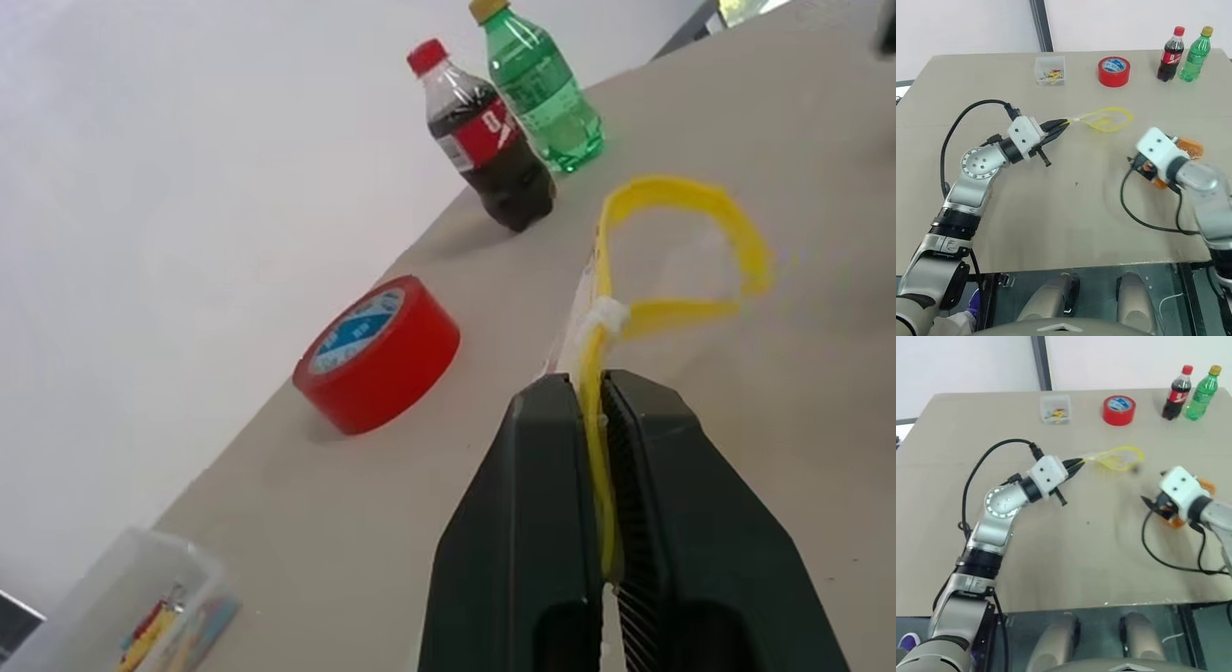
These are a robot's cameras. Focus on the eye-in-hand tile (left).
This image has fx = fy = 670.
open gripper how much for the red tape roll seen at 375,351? roughly 10.8 cm
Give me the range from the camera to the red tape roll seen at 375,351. roughly 42.7 cm
